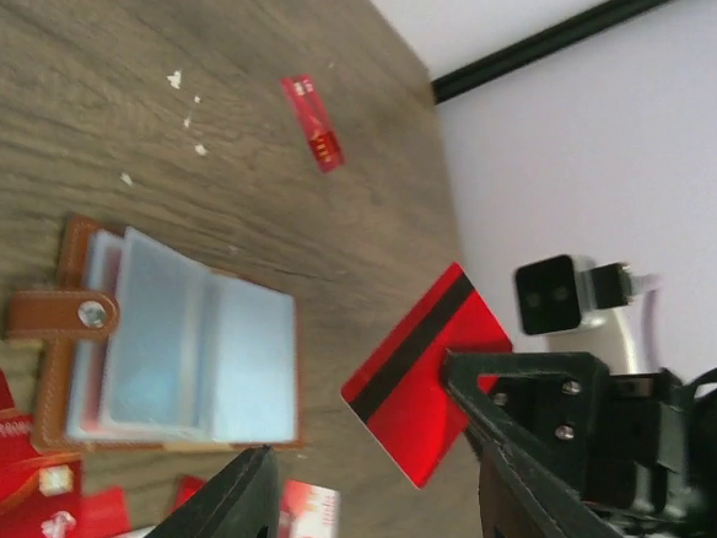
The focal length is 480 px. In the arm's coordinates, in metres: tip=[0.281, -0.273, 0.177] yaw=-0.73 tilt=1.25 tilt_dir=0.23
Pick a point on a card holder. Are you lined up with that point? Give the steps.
Card holder: at (190, 343)
Going straight down, the gripper lands: left of the picture
Offset right in the picture ~ 0.065 m
Offset up in the picture ~ 0.080 m
Picture right, in the arm's axes = (cos(yaw), sin(yaw)) = (cos(-0.73), sin(-0.73)) = (0.745, -0.667)
Picture up, in the arm's axes = (-sin(yaw), cos(yaw)) = (0.667, 0.745)
Move = offset right * picture right + offset up * picture up = 0.065 * (0.745, -0.667) + 0.080 * (0.667, 0.745) = (0.102, 0.016) m
New position = tip + move = (0.281, -0.273) + (0.102, 0.016) = (0.383, -0.257) m
Length of the move = sqrt(0.102**2 + 0.016**2) = 0.103 m
Lined up (within 0.02 m)? 0.103 >= 0.02, so no
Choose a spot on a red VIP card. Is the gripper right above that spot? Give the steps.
Red VIP card: at (302, 95)
Going straight down, the gripper lands: left of the picture
Offset right in the picture ~ 0.140 m
Offset up in the picture ~ 0.340 m
Picture right, in the arm's axes = (cos(yaw), sin(yaw)) = (cos(-0.73), sin(-0.73)) = (0.745, -0.667)
Picture up, in the arm's axes = (-sin(yaw), cos(yaw)) = (0.667, 0.745)
Move = offset right * picture right + offset up * picture up = 0.140 * (0.745, -0.667) + 0.340 * (0.667, 0.745) = (0.331, 0.160) m
New position = tip + move = (0.281, -0.273) + (0.331, 0.160) = (0.612, -0.113) m
Length of the move = sqrt(0.331**2 + 0.160**2) = 0.368 m
Lined up (within 0.02 m)? 0.368 >= 0.02, so no
